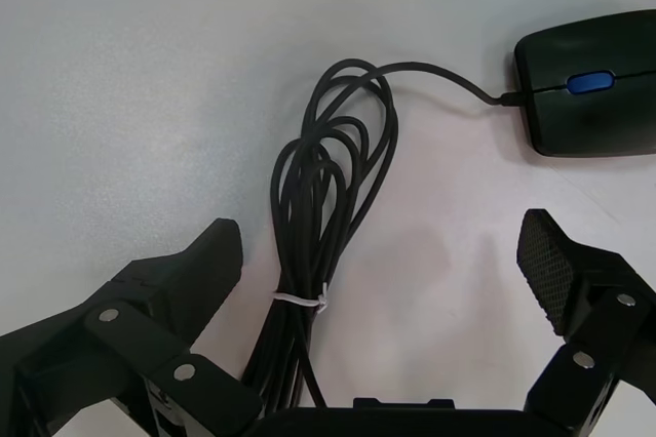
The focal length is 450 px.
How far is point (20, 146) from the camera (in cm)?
15.3
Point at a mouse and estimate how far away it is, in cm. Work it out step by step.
Pixel: (626, 75)
Edge pixels: (618, 14), (638, 154)
Span in pixels = sqrt((638 - 618)^2 + (154 - 14)^2) = 141 px
Real span ≈ 5.9 cm
Depth = focal length * real span / span in pixels = 450 * 5.9 / 141 = 18.8 cm
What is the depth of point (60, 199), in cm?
15.4
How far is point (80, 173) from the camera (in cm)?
15.6
